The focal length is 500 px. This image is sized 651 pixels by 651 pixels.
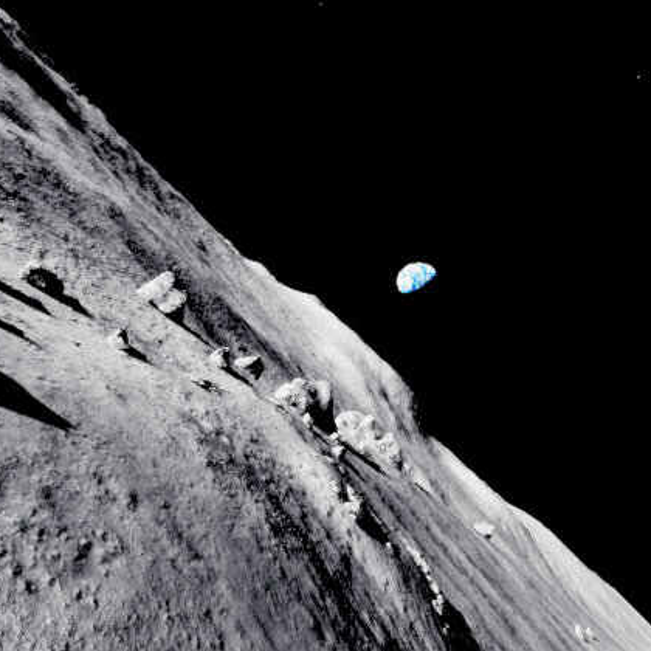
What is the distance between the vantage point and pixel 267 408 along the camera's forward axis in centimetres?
5022

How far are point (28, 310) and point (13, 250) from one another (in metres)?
21.5

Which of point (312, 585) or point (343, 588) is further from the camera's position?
point (343, 588)

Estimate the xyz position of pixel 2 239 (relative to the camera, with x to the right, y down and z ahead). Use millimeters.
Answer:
(-27602, -7494, 44841)

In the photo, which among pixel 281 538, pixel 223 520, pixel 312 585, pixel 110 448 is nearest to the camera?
pixel 110 448

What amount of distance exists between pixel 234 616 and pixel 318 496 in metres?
21.8

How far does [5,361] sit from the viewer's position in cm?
1514

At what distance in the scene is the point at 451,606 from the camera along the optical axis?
4697cm

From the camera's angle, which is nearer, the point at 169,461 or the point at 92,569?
the point at 92,569

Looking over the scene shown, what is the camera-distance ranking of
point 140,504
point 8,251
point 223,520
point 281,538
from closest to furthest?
point 140,504, point 223,520, point 281,538, point 8,251

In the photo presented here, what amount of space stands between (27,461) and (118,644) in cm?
467

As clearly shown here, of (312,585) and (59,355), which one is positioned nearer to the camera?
(312,585)

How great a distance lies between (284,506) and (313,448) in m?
22.0

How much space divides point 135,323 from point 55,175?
47616 millimetres

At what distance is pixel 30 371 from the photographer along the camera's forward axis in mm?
15792

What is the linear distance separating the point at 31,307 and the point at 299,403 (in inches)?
1955

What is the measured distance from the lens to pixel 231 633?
11.0 m

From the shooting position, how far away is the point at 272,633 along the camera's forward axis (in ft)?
41.1

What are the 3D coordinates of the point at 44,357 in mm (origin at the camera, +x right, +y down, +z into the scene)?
(-9671, 1068, 18126)

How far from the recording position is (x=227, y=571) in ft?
44.1

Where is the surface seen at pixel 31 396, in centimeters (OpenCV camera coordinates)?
(-783, 187, 1413)

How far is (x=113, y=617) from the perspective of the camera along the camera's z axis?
339 inches

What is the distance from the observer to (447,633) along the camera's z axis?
3285 centimetres
